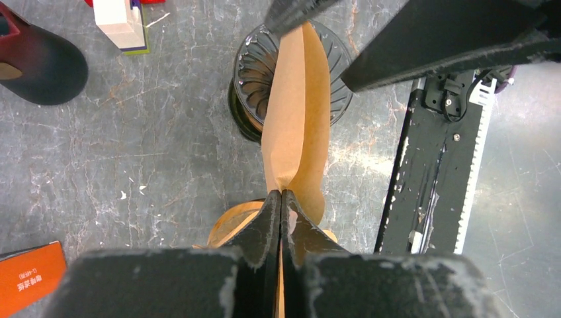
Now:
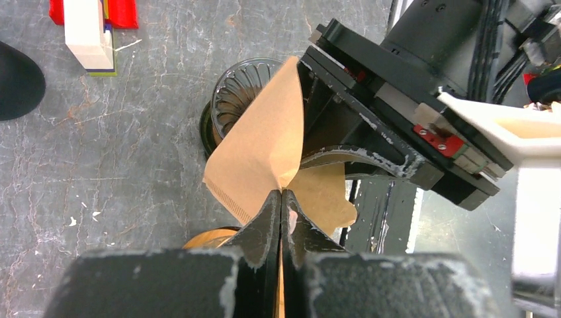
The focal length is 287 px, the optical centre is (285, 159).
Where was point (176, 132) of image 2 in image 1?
[210, 106]
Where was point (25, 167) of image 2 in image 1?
[79, 146]
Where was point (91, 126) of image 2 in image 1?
[131, 105]
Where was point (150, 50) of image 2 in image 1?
[179, 23]
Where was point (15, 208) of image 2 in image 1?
[75, 184]
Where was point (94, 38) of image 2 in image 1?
[121, 16]
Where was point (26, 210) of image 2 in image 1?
[84, 185]
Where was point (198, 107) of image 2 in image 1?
[229, 78]
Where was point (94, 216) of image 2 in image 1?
[141, 190]
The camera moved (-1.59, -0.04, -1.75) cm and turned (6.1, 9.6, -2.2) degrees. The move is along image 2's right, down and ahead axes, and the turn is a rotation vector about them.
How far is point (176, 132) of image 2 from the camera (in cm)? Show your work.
Same point in image 1: (210, 106)
Lens distortion: small
Without the rotation = (210, 106) rotated by (-6.1, -9.6, 2.2) degrees = (159, 131)
Parallax in x = 159 - 176 = -17 px
Pixels from centre = 159 - 285 = -126 px
Depth = (focal length · move right - pixels from centre · move ahead) / parallax = (287 · (-1.59) - (-126) · (-1.75)) / (-17) = (-456.33 - 220.5) / (-17) = -676.83 / (-17) = 39.8 cm
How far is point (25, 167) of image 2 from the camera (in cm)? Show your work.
Same point in image 1: (79, 146)
Lens distortion: small
Without the rotation = (79, 146) rotated by (-6.1, -9.6, 2.2) degrees = (-4, 167)
Parallax in x = -4 - 25 = -29 px
Pixels from centre = -4 - 285 = -289 px
Depth = (focal length · move right - pixels from centre · move ahead) / parallax = (287 · (-1.59) - (-289) · (-1.75)) / (-29) = (-456.33 - 505.75) / (-29) = -962.08 / (-29) = 33.2 cm
